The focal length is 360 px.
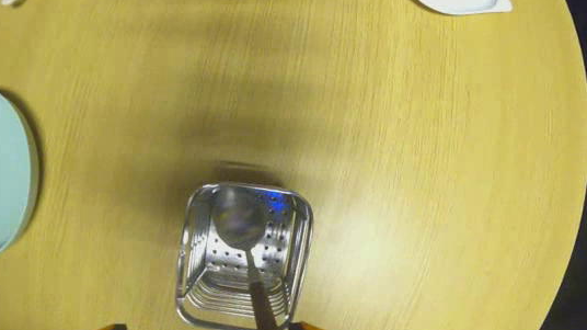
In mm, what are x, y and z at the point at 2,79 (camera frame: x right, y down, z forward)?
(-321, -125, 302)

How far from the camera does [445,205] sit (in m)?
0.312

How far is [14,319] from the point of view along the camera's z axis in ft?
0.941

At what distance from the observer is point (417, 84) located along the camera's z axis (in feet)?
1.059

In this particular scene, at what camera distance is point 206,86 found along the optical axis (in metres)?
0.313

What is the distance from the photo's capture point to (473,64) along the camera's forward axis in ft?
1.084

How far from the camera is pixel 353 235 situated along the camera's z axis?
12.05 inches

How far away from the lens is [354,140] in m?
0.314

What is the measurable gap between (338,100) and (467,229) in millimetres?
183

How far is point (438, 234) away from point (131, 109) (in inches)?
12.36

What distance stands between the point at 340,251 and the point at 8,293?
0.371m

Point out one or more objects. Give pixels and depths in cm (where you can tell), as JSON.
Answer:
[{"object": "round wooden table", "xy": [434, 147], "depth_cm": 31.7}, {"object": "wire cutlery holder", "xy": [225, 285]}]

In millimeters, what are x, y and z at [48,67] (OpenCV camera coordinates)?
(-252, -129, 306)

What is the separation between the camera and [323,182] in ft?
1.014

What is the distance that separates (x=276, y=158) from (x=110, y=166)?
0.155m
